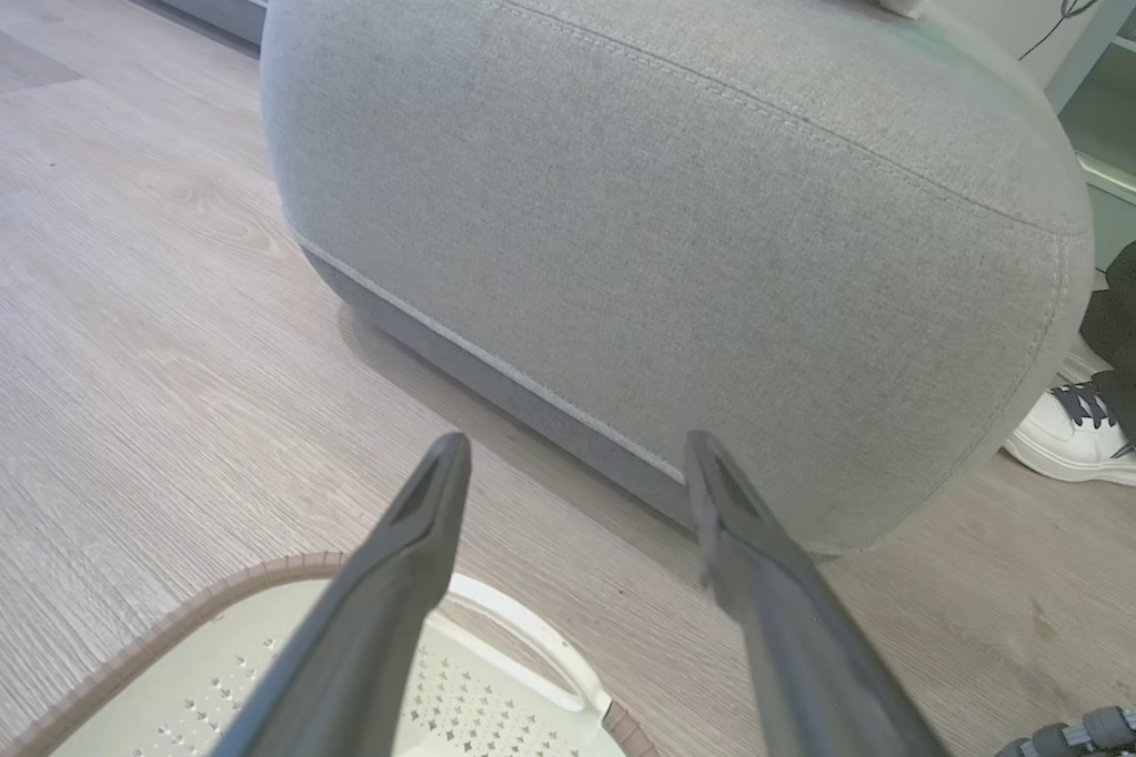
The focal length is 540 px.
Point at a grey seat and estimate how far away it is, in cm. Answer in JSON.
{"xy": [663, 223], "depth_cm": 27.7}
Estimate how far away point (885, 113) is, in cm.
24.4
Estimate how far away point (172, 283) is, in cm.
55.9
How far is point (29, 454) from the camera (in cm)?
39.9
